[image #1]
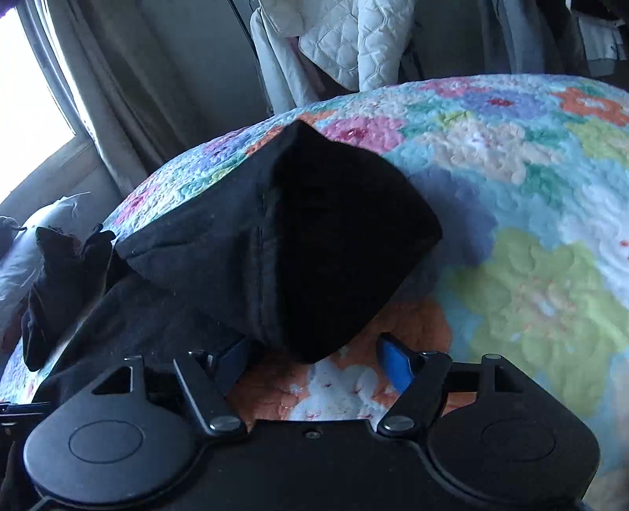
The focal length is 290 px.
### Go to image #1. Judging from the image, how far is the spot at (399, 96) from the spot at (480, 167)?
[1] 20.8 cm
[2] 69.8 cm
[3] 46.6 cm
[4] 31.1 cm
[4] 31.1 cm

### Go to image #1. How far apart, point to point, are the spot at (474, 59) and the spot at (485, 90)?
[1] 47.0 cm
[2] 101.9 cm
[1] 47.0 cm

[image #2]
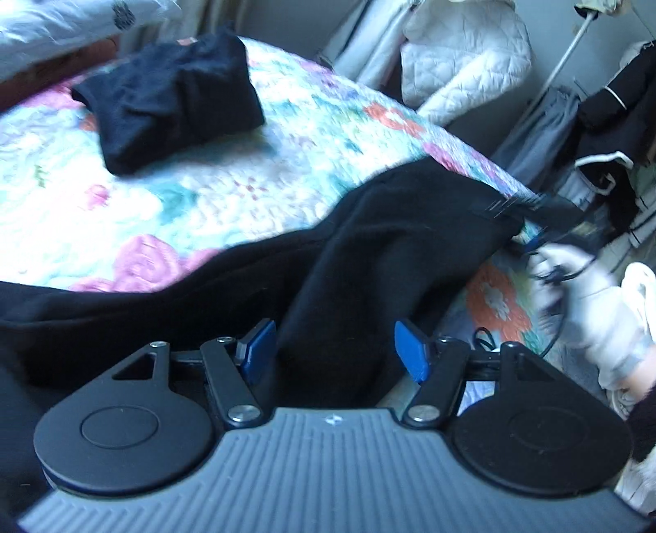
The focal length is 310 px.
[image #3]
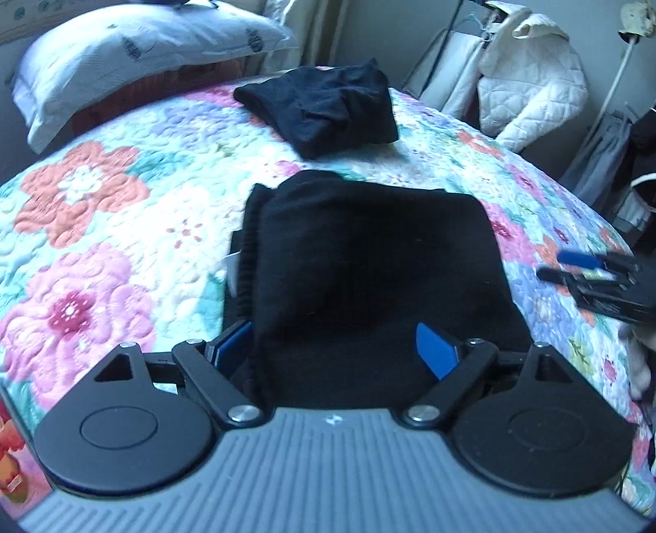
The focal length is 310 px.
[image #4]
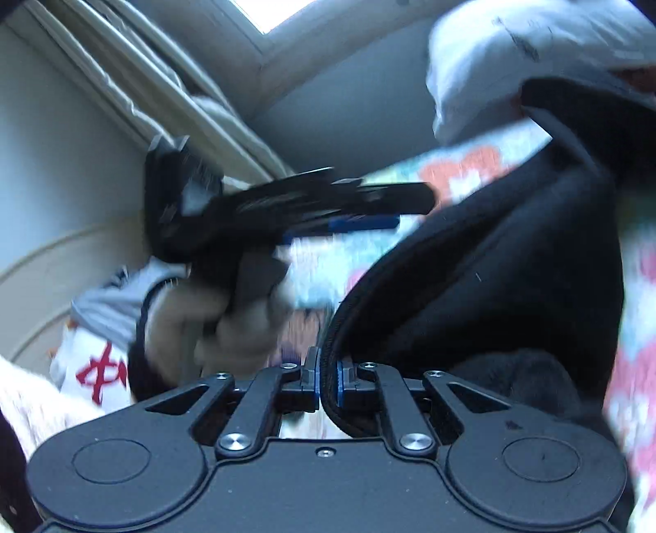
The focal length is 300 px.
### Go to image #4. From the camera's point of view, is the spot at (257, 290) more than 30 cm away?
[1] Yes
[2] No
[2] No

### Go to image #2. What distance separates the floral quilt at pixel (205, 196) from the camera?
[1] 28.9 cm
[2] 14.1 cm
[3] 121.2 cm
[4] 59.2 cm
[1] 28.9 cm

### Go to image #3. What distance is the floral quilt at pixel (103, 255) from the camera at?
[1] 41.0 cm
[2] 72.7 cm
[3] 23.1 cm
[3] 23.1 cm

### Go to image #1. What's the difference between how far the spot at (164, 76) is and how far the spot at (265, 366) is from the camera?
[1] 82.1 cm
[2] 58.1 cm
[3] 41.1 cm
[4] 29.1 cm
[1] 82.1 cm

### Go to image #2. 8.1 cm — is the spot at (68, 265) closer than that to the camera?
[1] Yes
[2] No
[2] No

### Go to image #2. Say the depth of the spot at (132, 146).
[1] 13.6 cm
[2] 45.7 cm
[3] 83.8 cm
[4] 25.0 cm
[4] 25.0 cm

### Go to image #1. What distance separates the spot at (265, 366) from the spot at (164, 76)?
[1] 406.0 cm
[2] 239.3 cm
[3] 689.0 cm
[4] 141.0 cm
[4] 141.0 cm

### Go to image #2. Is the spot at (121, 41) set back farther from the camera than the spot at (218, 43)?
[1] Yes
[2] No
[1] Yes

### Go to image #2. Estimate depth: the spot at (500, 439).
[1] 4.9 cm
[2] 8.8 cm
[1] 4.9 cm

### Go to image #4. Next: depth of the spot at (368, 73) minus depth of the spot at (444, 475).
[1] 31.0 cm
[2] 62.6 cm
[2] 62.6 cm

